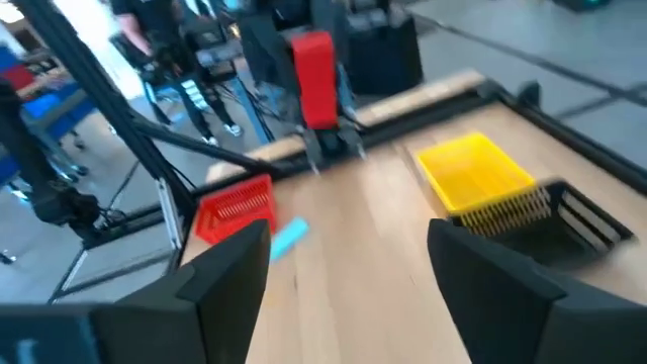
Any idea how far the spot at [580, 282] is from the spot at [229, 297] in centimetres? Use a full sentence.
The actual distance between the spot at [580, 282] and the spot at [229, 297] is close to 7.2 centimeters.

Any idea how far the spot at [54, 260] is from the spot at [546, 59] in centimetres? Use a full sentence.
The actual distance between the spot at [54, 260] and the spot at [546, 59] is close to 403.7 centimeters.

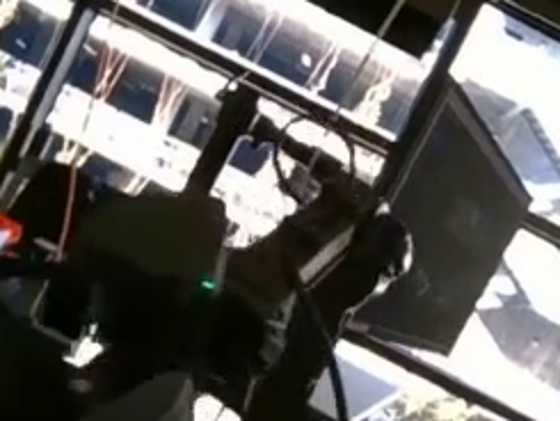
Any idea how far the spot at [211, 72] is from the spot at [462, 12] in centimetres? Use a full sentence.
The actual distance between the spot at [211, 72] and the spot at [462, 12] is close to 121.0 centimeters.

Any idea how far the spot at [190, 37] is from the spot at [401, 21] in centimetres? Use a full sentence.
The actual distance between the spot at [190, 37] and the spot at [401, 21] is close to 100.2 centimeters.

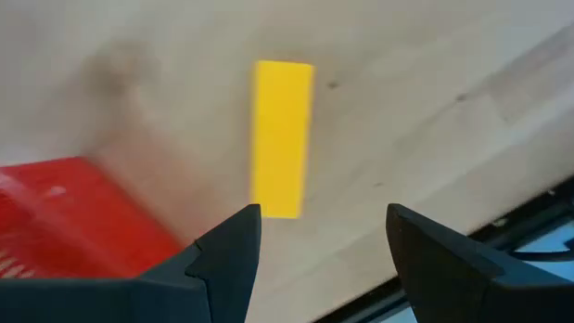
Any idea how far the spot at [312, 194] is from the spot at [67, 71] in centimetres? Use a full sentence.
The actual distance between the spot at [312, 194] and the spot at [67, 71] is close to 17.0 centimeters.

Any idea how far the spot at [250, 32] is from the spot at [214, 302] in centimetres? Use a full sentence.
The actual distance between the spot at [250, 32] and the spot at [214, 302] is close to 15.2 centimeters.

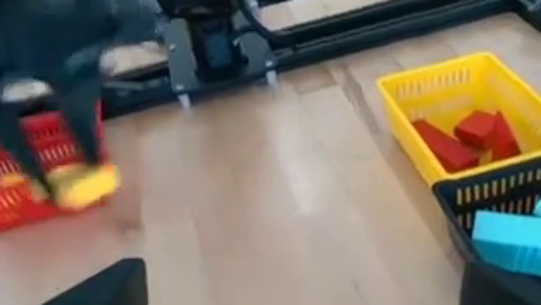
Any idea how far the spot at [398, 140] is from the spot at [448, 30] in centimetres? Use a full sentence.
The actual distance between the spot at [398, 140] and the spot at [448, 30] is close to 24.0 centimeters.

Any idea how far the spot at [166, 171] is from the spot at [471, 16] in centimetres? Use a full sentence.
The actual distance between the spot at [166, 171] and the spot at [471, 16] is close to 42.0 centimeters.

